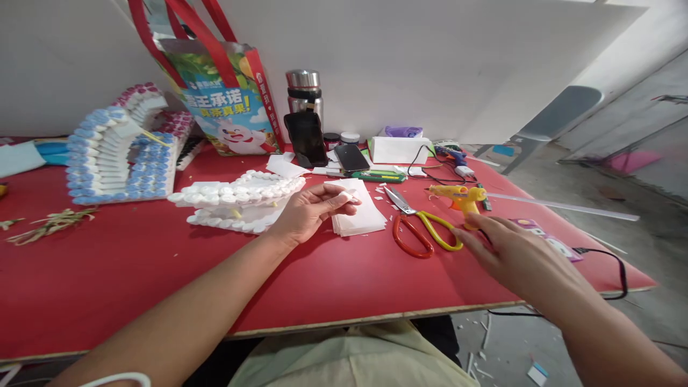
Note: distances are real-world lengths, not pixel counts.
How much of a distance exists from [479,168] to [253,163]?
2.096 ft

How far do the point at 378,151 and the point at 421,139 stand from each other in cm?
13.0

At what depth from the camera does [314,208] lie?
22.1cm

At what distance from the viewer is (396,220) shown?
0.325 m

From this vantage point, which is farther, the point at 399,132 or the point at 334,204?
the point at 399,132

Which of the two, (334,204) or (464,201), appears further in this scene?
(464,201)

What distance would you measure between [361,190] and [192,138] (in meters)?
0.545

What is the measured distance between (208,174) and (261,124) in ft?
0.701

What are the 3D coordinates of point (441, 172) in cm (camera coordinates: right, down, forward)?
(27.6, -8.1, 46.5)

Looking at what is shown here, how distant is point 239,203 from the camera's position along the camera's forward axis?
0.881 feet

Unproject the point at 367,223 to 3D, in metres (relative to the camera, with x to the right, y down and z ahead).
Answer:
(0.045, 0.070, 0.300)

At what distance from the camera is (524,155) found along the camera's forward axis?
62.16 inches

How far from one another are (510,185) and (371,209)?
40.8 centimetres

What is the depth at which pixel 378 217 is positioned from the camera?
31.3 centimetres

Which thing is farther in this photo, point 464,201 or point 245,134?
point 245,134

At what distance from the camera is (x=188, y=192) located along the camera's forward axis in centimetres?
23.8

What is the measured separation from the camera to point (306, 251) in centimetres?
27.2

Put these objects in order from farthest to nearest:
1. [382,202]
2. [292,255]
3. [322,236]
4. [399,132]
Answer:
[399,132]
[382,202]
[322,236]
[292,255]

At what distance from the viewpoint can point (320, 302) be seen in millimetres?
211

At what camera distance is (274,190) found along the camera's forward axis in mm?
311

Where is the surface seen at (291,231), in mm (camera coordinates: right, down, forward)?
(-66, 64, 214)

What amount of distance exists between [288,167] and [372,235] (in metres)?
0.277

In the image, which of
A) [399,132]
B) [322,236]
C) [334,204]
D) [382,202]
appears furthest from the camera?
[399,132]
